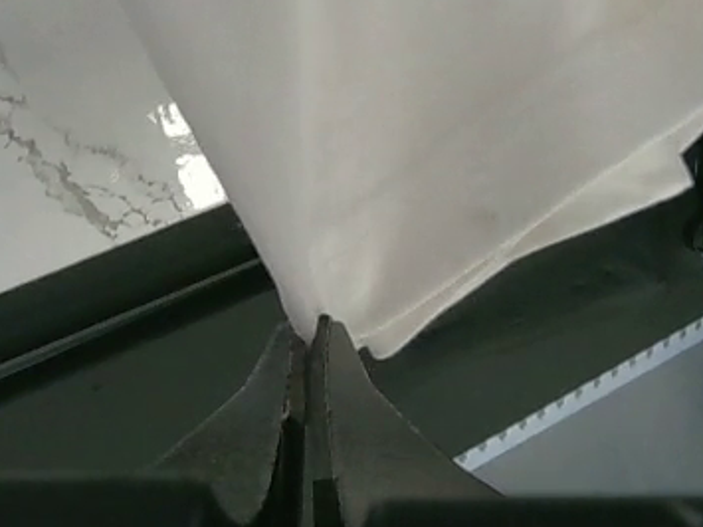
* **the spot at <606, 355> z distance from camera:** 36.0 centimeters
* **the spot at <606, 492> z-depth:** 41.4 centimeters
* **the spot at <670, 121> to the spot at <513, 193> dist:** 3.5 centimeters
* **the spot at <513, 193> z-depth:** 15.6 centimeters
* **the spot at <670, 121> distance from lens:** 15.8 centimeters
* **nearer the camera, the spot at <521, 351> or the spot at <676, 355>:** the spot at <521, 351>
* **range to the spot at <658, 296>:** 36.3 centimeters
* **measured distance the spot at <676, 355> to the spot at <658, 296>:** 4.7 centimeters
